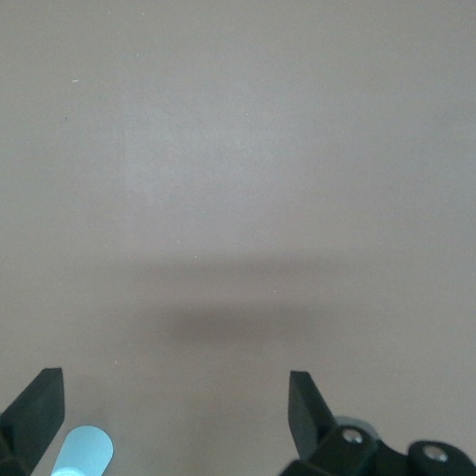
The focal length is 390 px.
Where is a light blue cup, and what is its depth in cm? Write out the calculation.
Position in the image: (85, 455)
Opposite edges: (60, 450), (113, 450)
Span in the image = 113 - 60 = 53 px
True span: about 7.7 cm
Distance from the camera = focal length * true span / span in the image = 390 * 7.7 / 53 = 56.7 cm
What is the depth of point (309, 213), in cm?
53.7
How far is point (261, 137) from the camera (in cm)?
52.6
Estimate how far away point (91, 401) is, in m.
0.575
